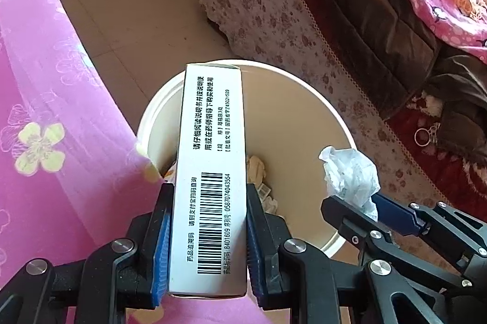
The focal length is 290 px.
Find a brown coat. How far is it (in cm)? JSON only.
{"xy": [397, 31], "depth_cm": 41.3}
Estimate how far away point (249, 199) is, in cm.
10.4
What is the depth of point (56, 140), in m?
0.163
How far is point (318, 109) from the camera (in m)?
0.359
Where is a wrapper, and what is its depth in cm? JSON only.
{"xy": [348, 177], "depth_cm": 16.8}
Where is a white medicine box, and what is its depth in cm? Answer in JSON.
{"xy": [209, 179], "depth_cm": 10.5}
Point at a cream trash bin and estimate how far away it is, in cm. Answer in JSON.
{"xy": [299, 101], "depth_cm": 37.3}
